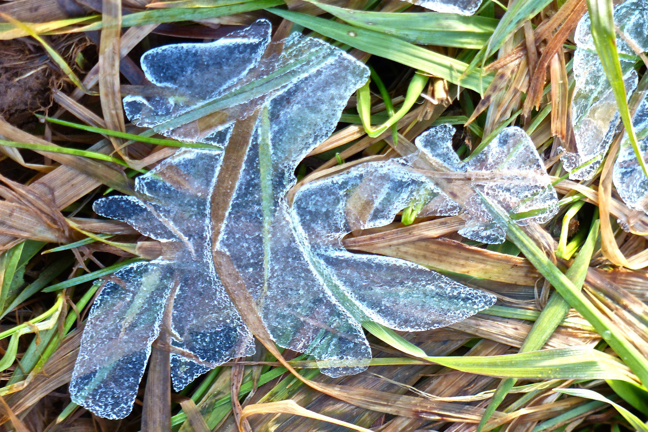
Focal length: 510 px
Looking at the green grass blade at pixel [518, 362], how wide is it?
approx. 0.6 centimetres
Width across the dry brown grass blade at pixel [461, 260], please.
approx. 0.8 centimetres
